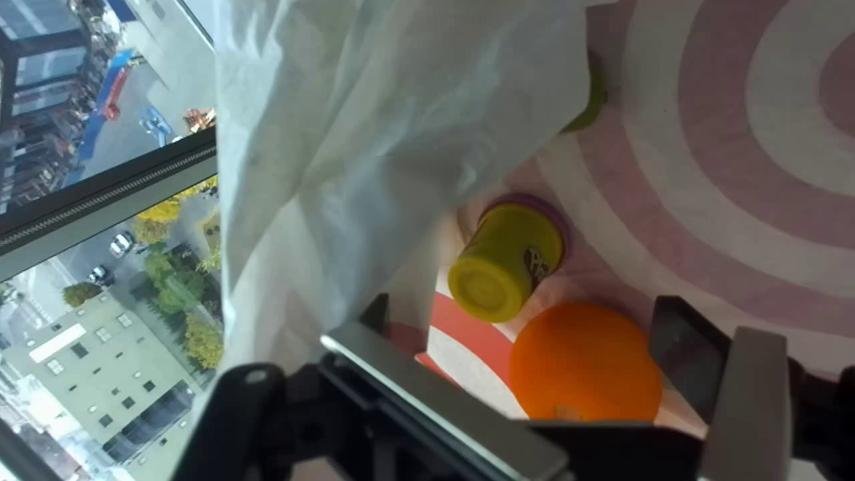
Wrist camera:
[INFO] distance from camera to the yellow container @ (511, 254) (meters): 0.224
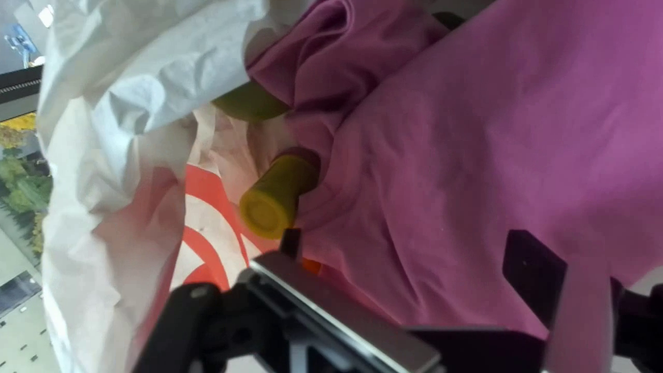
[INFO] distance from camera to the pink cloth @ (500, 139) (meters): 0.176
